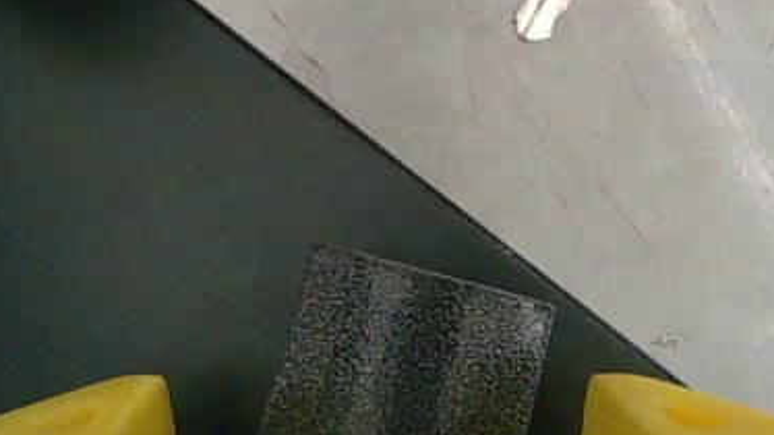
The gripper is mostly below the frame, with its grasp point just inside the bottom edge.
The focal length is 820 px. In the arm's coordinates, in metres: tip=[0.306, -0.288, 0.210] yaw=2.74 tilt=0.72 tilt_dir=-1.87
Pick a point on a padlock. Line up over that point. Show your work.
Padlock: pixel (406, 384)
Going straight down, the gripper lands at: (380, 420)
Error right in the picture ≈ 0.003 m
Error up in the picture ≈ 0.003 m
Picture right, in the arm's axes = (cos(yaw), sin(yaw)) = (cos(2.74), sin(2.74)) = (-0.920, 0.391)
Picture up, in the arm's axes = (-sin(yaw), cos(yaw)) = (-0.391, -0.920)
Move = error right × picture right + error up × picture up = 0.003 × (-0.920, 0.391) + 0.003 × (-0.391, -0.920) = (-0.004, -0.002) m
Target = tip + move = (0.306, -0.288) + (-0.004, -0.002) = (0.302, -0.290) m
Length of the move = √((-0.004)² + (-0.002)²) = 0.004 m
Lined up already (within 0.02 m)? 0.004 < 0.02, so yes
